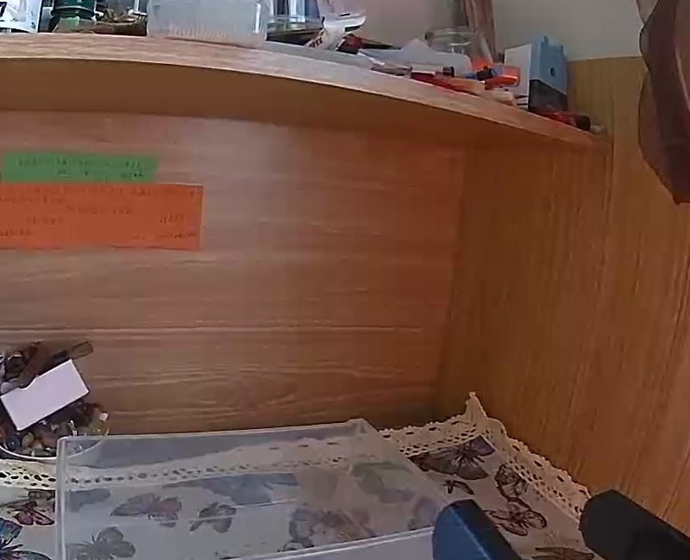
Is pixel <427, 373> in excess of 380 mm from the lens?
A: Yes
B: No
A

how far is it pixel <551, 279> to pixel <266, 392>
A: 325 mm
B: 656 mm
A

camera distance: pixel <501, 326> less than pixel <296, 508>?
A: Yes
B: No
B

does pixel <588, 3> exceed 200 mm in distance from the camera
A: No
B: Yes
B

